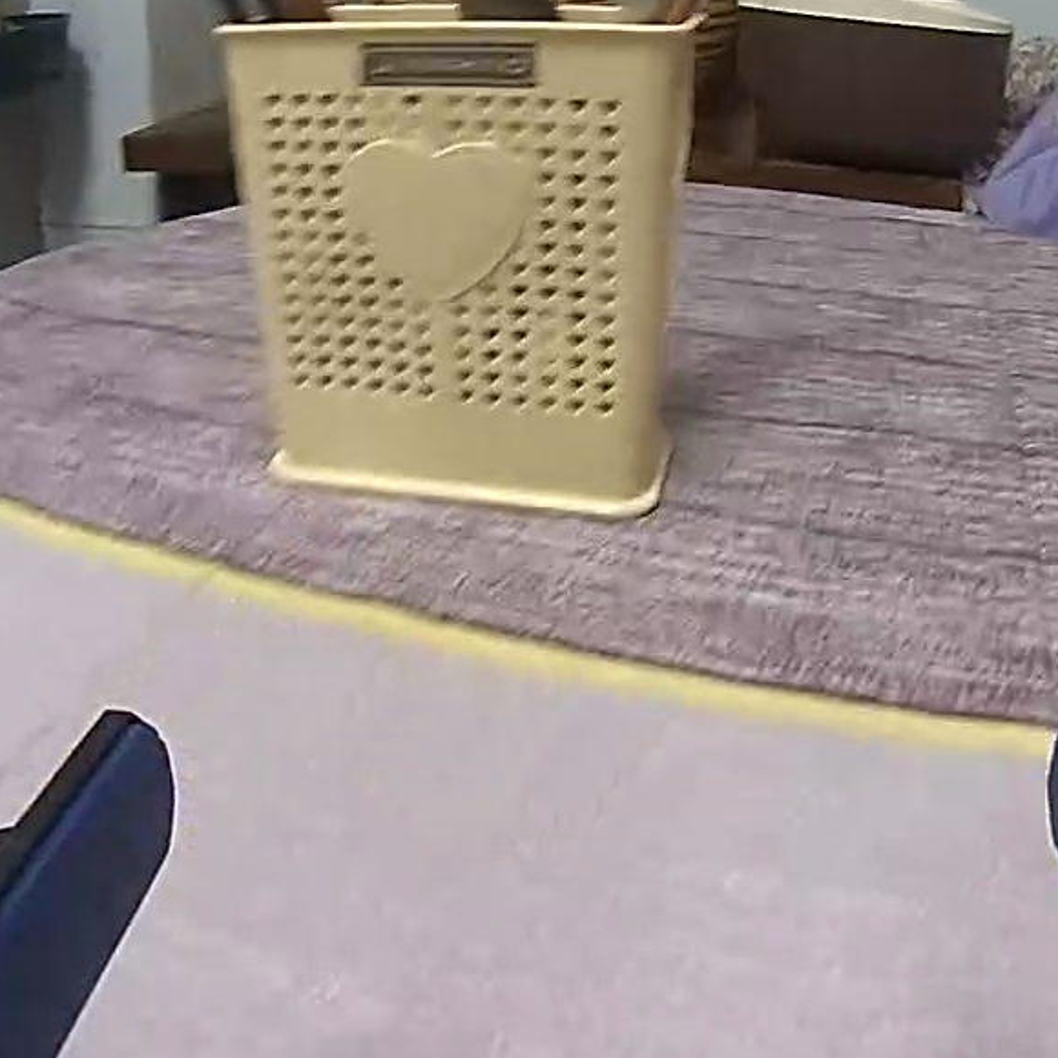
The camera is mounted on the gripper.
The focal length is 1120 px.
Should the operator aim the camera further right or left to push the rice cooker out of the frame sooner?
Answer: left
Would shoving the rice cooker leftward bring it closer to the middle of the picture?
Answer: yes
